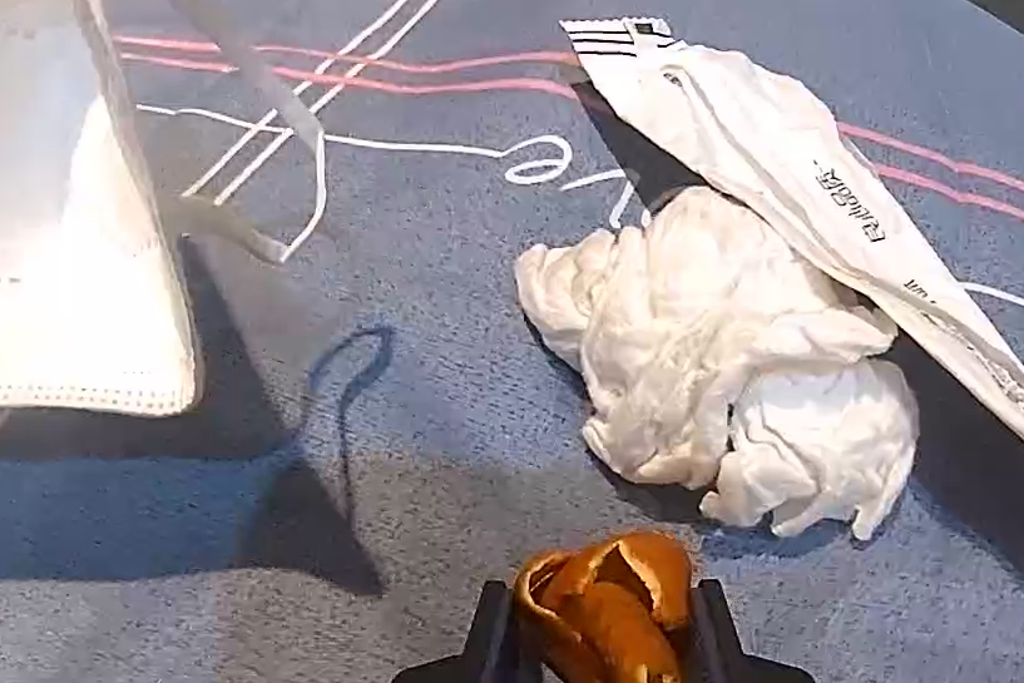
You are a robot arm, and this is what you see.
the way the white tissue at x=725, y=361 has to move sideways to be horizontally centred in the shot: left.
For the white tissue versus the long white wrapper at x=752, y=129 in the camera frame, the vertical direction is down.
